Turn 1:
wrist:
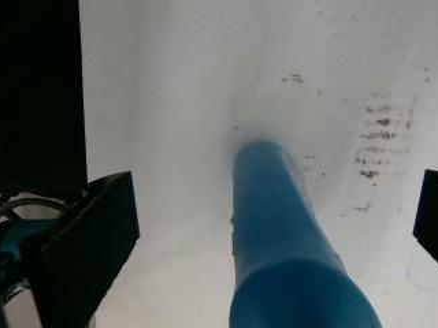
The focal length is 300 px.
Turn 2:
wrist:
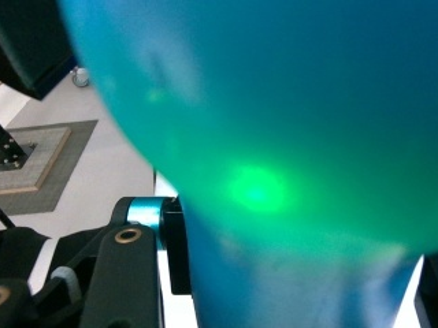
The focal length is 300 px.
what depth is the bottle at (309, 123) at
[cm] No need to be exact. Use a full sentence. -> The picture puts the bottle at (309, 123) at a depth of 5 centimeters.
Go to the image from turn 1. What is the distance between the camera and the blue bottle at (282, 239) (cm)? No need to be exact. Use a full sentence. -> The camera sees the blue bottle at (282, 239) at a depth of 11 centimeters.
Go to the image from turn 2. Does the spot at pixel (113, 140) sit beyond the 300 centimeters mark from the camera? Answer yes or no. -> no
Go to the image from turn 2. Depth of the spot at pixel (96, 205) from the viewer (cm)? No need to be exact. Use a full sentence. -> The spot at pixel (96, 205) is at a depth of 124 centimeters.
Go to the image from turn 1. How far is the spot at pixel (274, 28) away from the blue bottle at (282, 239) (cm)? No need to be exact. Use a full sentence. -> Between the spot at pixel (274, 28) and the blue bottle at (282, 239), the distance is 17 centimeters.
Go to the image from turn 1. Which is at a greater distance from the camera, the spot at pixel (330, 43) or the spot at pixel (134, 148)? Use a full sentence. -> Of the spot at pixel (330, 43) and the spot at pixel (134, 148), the more distant from the viewpoint is the spot at pixel (134, 148).
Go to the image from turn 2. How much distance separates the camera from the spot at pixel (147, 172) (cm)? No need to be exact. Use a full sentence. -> The distance from the camera to the spot at pixel (147, 172) comes out to 136 centimeters.
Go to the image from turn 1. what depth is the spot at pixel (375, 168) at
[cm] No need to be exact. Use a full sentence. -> The spot at pixel (375, 168) lies at roughly 24 centimeters from the camera.
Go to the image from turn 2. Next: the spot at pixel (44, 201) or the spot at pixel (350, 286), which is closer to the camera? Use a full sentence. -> Comparing the spot at pixel (44, 201) and the spot at pixel (350, 286), the smaller distance from the camera belongs to the spot at pixel (350, 286).
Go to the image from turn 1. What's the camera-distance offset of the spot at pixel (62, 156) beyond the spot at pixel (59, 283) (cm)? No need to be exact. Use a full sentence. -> The additional distance from the camera to the spot at pixel (62, 156), beyond the spot at pixel (59, 283), is 22 centimeters.
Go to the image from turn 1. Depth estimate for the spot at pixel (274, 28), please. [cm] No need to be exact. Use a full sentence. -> Along the camera's viewing axis, the spot at pixel (274, 28) is 22 centimeters out.
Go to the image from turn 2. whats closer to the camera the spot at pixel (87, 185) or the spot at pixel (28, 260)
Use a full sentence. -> Of the spot at pixel (87, 185) and the spot at pixel (28, 260), the camera is closer to the spot at pixel (28, 260).
